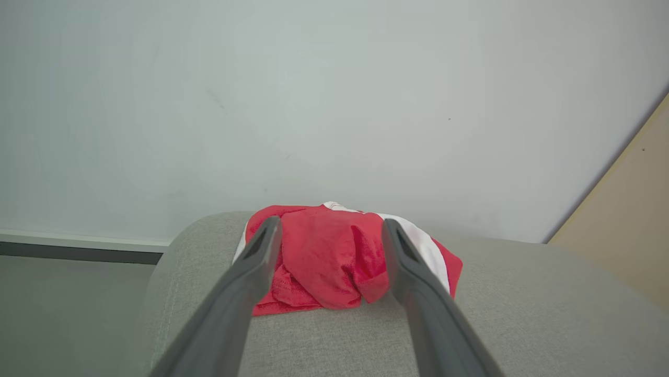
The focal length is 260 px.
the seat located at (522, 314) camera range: 11.9 in
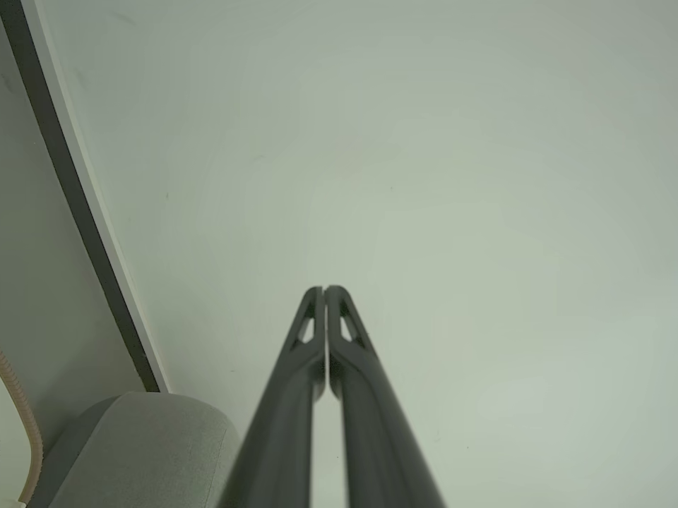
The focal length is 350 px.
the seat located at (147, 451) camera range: 21.1 in
